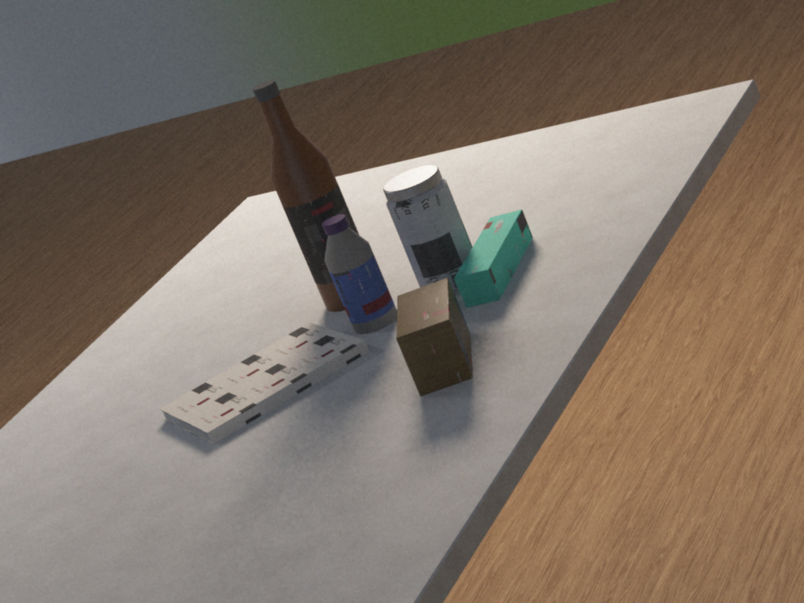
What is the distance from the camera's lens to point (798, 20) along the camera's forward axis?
5.933m

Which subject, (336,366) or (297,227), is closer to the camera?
(336,366)

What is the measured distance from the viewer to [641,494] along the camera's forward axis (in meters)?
3.590

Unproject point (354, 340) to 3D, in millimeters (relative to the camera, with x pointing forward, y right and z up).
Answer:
(2344, -56, -46)

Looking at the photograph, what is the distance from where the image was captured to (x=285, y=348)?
241.0 cm

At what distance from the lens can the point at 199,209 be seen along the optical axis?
655.3 centimetres

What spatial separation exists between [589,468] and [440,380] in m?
1.663

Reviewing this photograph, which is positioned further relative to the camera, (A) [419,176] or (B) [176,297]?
(B) [176,297]

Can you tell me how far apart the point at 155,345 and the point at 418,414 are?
0.653m

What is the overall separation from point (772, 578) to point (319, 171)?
46.10 inches

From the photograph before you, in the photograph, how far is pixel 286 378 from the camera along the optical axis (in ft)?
7.593

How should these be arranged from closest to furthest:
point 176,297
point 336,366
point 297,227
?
point 336,366 < point 297,227 < point 176,297

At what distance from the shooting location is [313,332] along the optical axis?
2.423 meters

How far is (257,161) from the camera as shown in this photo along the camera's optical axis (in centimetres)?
684.1

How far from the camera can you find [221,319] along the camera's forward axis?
2657 millimetres

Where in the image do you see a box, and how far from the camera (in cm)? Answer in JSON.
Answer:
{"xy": [494, 258], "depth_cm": 234.3}

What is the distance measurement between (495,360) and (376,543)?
1.190 ft

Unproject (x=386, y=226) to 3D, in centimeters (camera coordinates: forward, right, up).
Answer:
(275.4, -2.1, 10.5)
